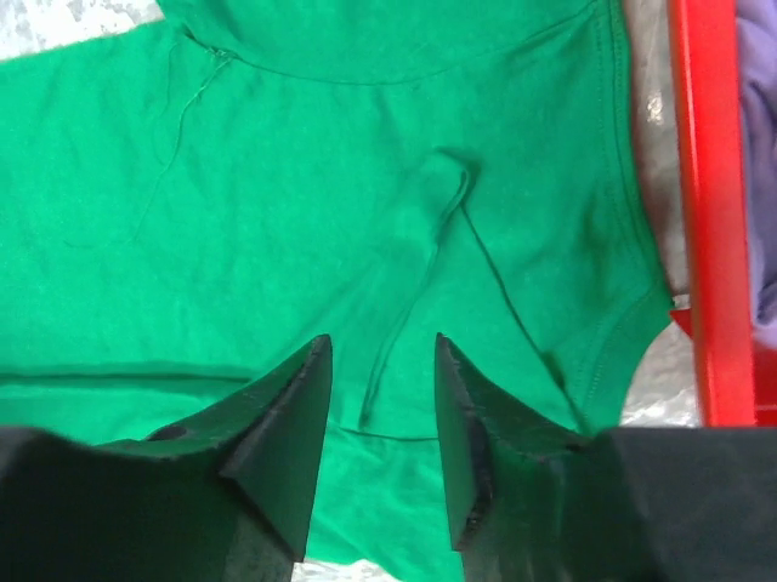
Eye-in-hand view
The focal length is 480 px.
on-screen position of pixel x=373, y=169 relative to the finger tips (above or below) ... above
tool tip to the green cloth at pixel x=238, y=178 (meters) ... 0.156
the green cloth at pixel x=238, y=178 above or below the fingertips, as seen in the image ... above
